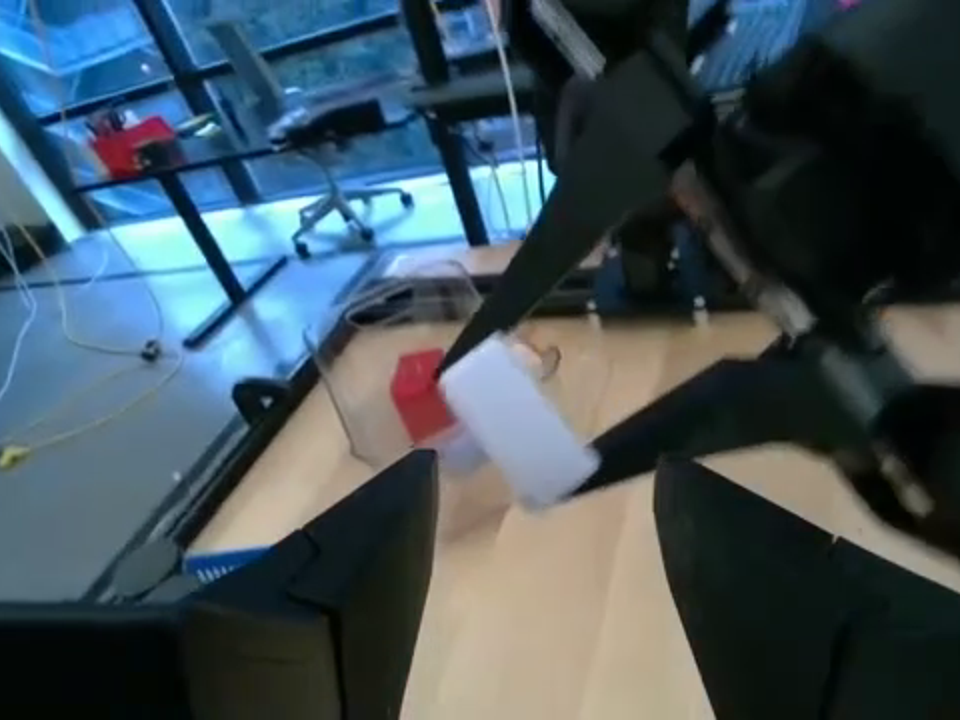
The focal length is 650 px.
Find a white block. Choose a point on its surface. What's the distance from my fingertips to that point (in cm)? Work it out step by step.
Where the fingertips would meet: pixel (543, 480), depth ≈ 11.0 cm
White block: pixel (529, 459), depth ≈ 14.4 cm
Forward = object depth - fingertip depth = 14.4 - 11.0 = 3.4 cm
Right of the fingertips ≈ 0.0 cm
Down from the fingertips ≈ 0.1 cm
Distance = √(forward² + right² + down²) = √(3.4² + 0.0² + 0.1²) = 3.4 cm
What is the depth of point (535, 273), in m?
0.153
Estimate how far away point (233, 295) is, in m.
3.152
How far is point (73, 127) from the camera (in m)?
4.379
